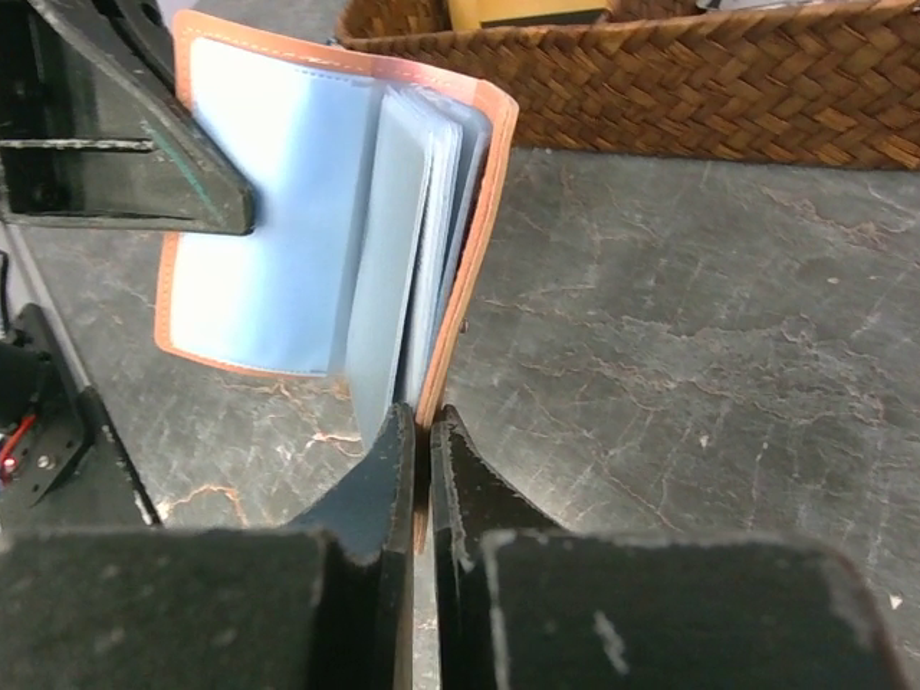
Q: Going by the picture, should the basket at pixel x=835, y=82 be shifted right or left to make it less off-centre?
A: Left.
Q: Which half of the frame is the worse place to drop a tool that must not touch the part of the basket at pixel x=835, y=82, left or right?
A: Right.
